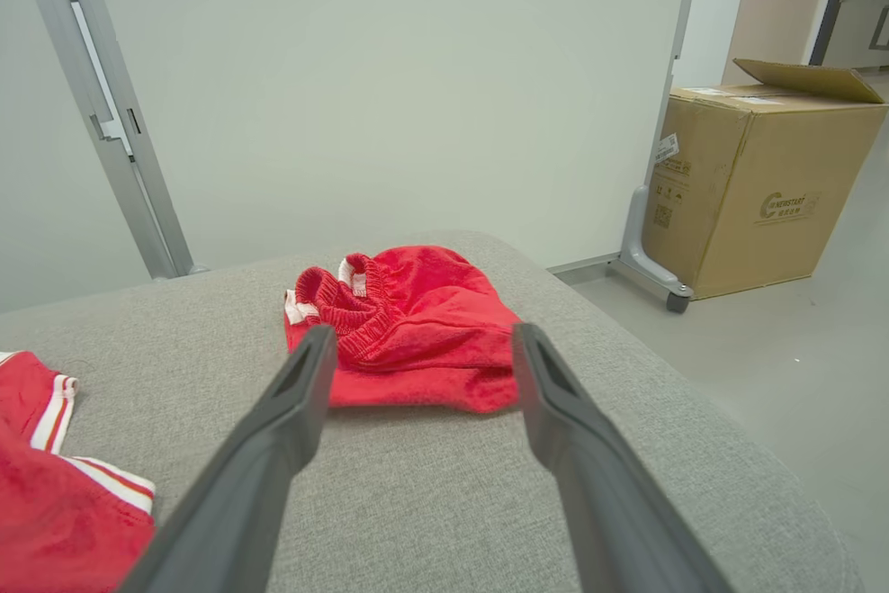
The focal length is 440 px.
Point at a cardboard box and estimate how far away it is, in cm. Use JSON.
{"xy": [758, 177], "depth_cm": 83.7}
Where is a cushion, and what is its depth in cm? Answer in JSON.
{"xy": [422, 471], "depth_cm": 23.6}
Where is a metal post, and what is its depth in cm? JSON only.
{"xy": [111, 133], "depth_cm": 58.5}
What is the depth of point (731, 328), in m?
0.89
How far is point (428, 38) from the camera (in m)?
0.65
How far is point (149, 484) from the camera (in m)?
0.22
